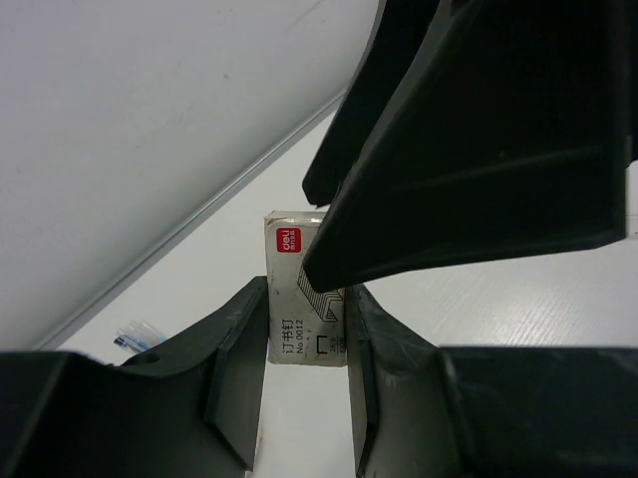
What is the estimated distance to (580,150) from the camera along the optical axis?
8.2 centimetres

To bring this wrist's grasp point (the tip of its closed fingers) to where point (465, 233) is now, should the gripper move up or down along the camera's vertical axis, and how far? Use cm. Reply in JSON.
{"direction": "up", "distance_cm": 1.9}

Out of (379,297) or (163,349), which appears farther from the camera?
(379,297)

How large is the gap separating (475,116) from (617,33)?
26 mm

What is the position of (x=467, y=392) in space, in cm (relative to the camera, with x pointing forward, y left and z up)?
(3.3, -1.2, -1.3)

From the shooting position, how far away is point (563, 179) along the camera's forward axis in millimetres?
85

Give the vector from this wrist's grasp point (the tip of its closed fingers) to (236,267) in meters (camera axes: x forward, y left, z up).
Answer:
(0.410, 0.116, -0.017)

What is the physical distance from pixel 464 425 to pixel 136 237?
0.680 m

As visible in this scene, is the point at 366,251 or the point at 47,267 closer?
the point at 366,251

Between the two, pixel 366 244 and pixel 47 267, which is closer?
pixel 366 244

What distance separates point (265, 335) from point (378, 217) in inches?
2.47

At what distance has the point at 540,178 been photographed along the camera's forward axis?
0.086 meters

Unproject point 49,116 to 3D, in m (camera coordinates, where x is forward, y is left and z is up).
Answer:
(0.484, 0.342, 0.161)

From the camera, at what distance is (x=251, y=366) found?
0.364ft

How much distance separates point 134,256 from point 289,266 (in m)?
0.596

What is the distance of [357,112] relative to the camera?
0.152m

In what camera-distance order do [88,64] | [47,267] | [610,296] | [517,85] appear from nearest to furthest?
1. [517,85]
2. [610,296]
3. [88,64]
4. [47,267]

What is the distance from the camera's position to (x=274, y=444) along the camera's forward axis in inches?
15.98

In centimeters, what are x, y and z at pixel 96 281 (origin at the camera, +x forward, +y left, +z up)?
(62.1, 36.3, -6.0)

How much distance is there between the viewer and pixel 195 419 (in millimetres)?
64

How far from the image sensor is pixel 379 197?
9.6cm

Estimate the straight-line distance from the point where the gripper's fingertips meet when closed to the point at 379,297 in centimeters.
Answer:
34.0

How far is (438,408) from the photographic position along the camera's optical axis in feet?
0.134

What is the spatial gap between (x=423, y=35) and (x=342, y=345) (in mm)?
115

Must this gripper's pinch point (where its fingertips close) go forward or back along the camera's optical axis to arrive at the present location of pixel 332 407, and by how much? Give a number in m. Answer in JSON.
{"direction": "forward", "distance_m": 0.264}

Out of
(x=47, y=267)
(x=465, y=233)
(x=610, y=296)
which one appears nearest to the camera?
(x=465, y=233)

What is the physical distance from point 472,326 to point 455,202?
375 millimetres
